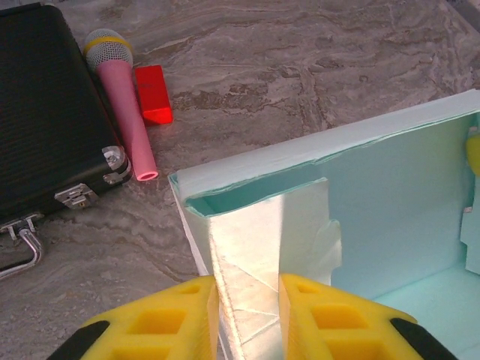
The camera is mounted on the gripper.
Query: 4 centimeters wide hole, the red block at (151, 82) pass or not
Format: JSON
Result: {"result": true}
Query: Give me the longest visible dimension of the red block at (151, 82). I need it in centimetres. Format: JSON
Result: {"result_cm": 6.4}
Query: distance camera the pink microphone at (107, 52)
I need it in centimetres. Format: JSON
Result: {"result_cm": 31.2}
